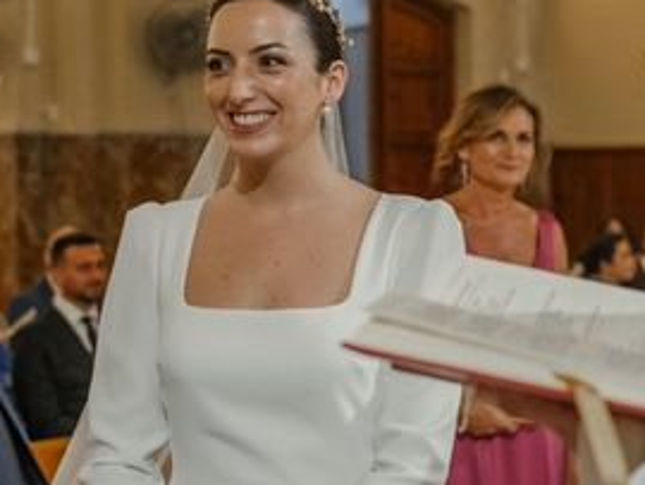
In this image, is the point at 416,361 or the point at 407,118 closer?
the point at 416,361

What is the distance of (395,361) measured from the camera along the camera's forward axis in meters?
1.34

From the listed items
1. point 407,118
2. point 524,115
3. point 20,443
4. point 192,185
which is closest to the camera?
point 20,443

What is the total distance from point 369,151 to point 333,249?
1166 centimetres

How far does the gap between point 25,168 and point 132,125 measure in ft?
2.83

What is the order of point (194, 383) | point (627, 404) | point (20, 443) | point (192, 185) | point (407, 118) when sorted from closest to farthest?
point (627, 404) → point (20, 443) → point (194, 383) → point (192, 185) → point (407, 118)

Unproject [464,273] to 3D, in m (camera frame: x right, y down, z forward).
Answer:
(0.15, 0.03, 1.52)

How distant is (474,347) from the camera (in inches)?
51.9

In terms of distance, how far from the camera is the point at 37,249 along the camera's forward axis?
400 inches

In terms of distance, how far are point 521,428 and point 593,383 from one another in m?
2.70

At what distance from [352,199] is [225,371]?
1.33ft

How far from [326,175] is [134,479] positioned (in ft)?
2.05

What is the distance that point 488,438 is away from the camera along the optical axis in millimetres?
3851

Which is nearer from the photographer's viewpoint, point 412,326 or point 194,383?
point 412,326

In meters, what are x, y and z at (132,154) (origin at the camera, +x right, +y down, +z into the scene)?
(-1.36, -0.64, 10.60)

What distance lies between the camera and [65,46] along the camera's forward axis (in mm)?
10400

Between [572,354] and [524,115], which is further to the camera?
[524,115]

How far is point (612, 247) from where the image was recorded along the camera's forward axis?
9.30 metres

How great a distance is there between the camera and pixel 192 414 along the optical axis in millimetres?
2460

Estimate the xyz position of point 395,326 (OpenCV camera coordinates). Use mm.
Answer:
(68, 78, 1366)

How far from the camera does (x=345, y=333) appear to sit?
242cm

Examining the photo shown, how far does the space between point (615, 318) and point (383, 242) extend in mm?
1093

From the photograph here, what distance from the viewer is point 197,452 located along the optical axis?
8.09 feet
